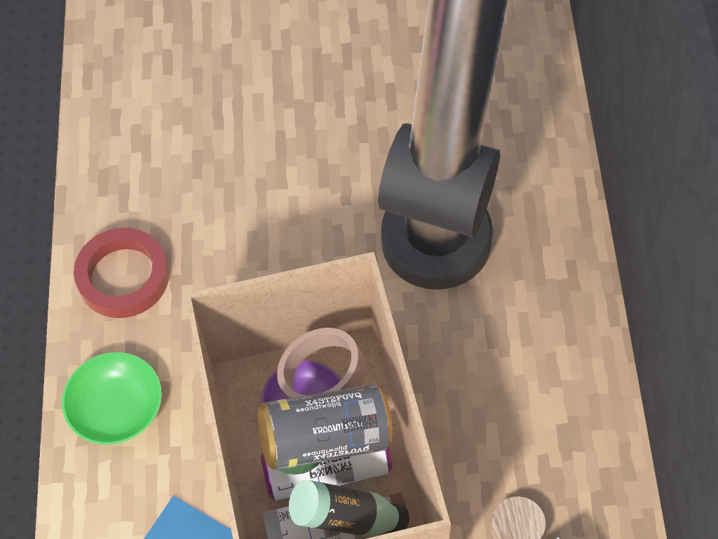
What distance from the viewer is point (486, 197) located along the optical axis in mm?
1431

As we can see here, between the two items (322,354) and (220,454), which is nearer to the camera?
(220,454)

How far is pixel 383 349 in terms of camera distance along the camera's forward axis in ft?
4.665

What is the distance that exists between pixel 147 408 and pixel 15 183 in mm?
1383

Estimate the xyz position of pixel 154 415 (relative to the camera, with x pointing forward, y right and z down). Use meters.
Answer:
(1.428, -0.224, 0.159)

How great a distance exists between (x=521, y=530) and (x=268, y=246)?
452mm

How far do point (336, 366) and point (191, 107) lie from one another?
0.408 metres

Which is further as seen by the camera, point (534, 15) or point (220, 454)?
point (534, 15)

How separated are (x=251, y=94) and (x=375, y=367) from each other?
415 mm

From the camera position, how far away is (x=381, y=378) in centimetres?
146.7

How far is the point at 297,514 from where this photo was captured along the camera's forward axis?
1.260 m

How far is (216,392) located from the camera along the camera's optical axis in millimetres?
1447

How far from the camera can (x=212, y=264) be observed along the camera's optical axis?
154.6 centimetres

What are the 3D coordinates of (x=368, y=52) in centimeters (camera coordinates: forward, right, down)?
(169.0, 1.2, -28.1)

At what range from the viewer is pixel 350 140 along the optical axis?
1626 mm

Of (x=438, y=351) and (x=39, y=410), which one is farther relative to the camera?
(x=39, y=410)

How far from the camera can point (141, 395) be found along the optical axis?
1463mm
